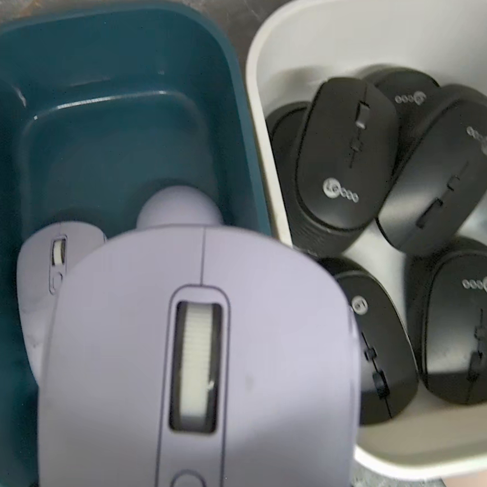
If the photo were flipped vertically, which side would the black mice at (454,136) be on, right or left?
Right.
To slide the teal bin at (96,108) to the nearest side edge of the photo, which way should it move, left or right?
Left.
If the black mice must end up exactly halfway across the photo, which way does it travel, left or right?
Left.
